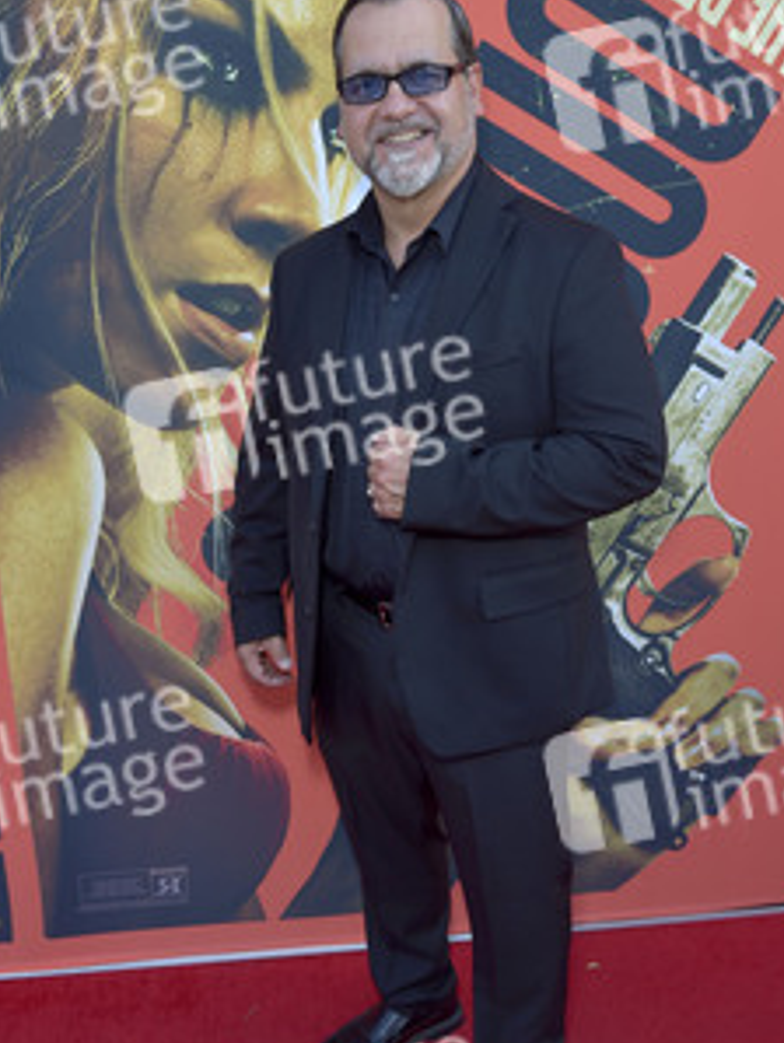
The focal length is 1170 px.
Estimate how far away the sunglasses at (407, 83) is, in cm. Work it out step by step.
Edge pixels: (337, 90), (466, 71)
Actual size ≈ 16.2 cm
Size in pixels = √((466 - 337)² + (90 - 71)²) = 130 px
Distance = focal length · actual size / size in pixels = 1170 · 16.2 / 130 = 145.8 cm
